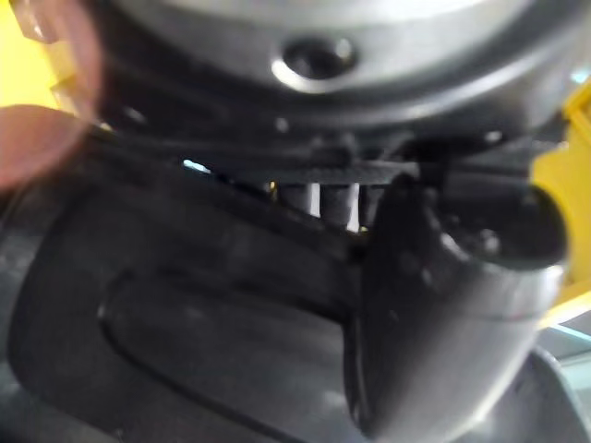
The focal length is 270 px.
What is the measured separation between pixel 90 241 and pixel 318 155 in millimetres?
80

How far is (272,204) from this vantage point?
82mm

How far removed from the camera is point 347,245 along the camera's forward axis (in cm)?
7.7

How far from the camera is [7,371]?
0.283 feet

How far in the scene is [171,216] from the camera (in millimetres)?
79

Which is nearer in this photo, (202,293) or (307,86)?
(307,86)

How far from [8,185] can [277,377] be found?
102mm

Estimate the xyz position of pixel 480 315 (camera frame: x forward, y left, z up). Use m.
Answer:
(0.042, -0.026, -0.012)

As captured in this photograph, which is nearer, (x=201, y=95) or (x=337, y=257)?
(x=201, y=95)

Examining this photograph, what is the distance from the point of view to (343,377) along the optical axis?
70mm

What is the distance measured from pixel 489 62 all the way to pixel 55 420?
0.480 feet

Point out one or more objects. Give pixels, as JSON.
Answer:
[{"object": "housing", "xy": [184, 314]}]

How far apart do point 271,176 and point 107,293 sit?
6.6cm

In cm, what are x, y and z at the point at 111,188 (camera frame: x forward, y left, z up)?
(8.0, 5.8, 1.4)

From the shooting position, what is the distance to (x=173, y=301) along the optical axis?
0.270ft

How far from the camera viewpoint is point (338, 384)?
0.078m

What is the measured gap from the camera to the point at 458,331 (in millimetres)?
45

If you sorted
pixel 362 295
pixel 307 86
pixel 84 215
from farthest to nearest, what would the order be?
pixel 84 215 → pixel 362 295 → pixel 307 86
